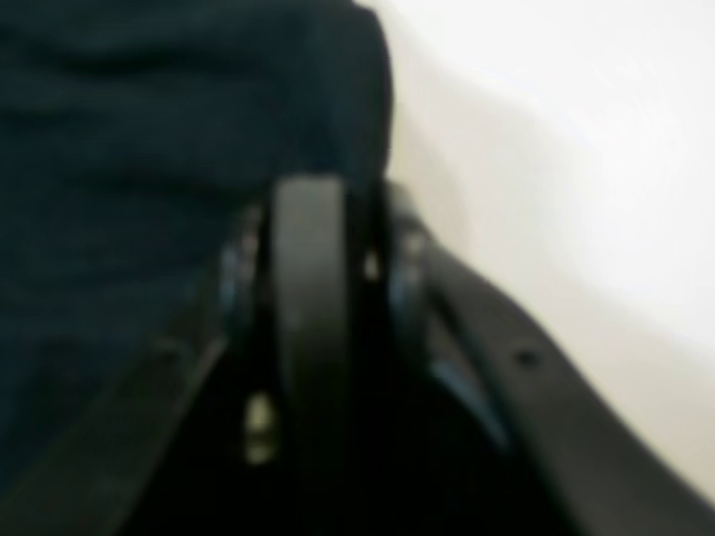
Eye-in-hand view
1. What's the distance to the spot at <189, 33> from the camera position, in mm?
143 mm.
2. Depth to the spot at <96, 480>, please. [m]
0.067 m.
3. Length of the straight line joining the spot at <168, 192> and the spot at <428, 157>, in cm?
4.6 cm.
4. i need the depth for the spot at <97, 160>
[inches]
5.5 in.
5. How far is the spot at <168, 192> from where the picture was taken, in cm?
13.6 cm.
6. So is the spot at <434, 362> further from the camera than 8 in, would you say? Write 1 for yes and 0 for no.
0
